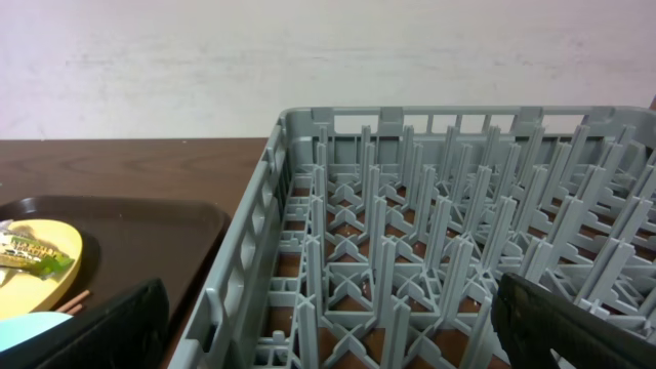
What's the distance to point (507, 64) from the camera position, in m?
0.552 m from the camera.
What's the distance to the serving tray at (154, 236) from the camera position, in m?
0.377 m from the camera.
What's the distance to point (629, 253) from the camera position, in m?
0.226 m from the camera.
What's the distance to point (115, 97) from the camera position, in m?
0.584 m from the camera.
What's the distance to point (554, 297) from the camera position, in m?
0.078 m from the camera.
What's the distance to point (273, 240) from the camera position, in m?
0.322 m from the camera.
